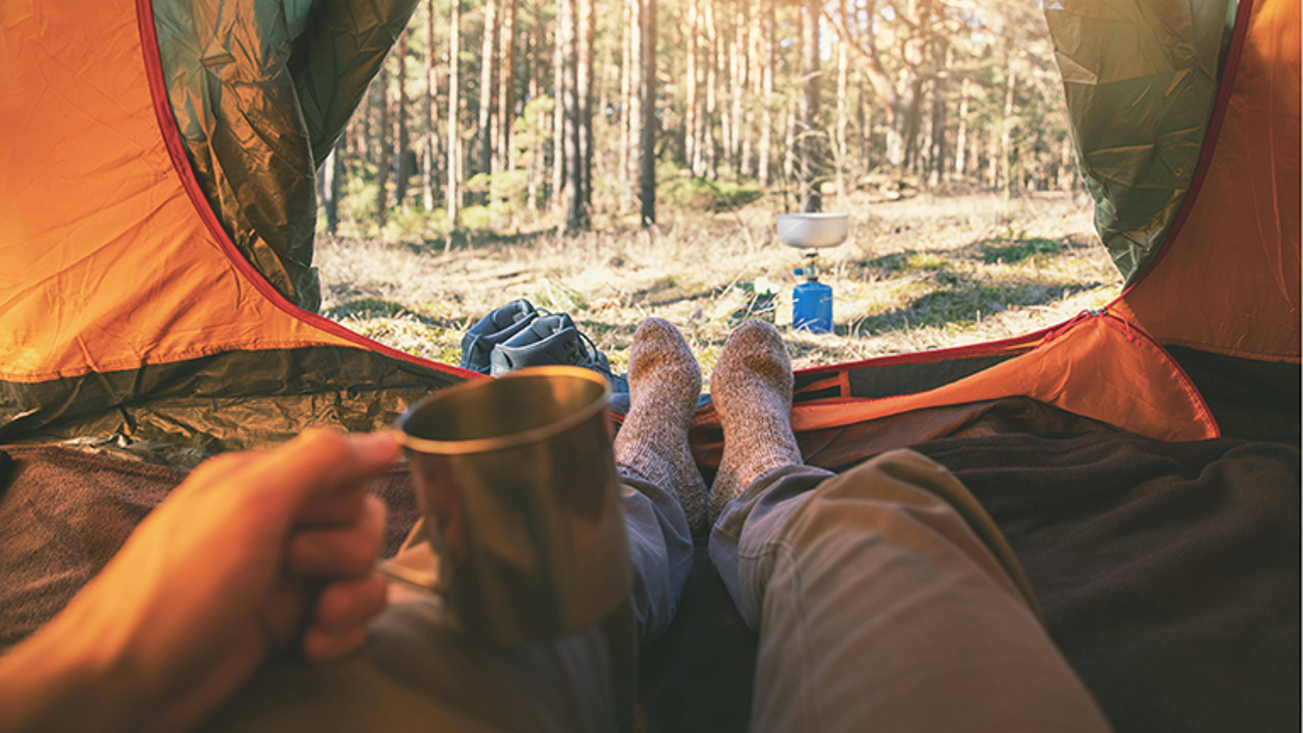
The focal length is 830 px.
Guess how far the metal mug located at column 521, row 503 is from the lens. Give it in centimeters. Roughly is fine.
Its depth is about 32 cm.
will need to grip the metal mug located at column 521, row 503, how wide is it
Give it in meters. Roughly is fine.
Around 0.08 m across.
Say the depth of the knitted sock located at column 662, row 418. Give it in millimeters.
Roughly 820 mm.
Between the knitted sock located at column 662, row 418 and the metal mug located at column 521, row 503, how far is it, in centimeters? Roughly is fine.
About 50 cm.
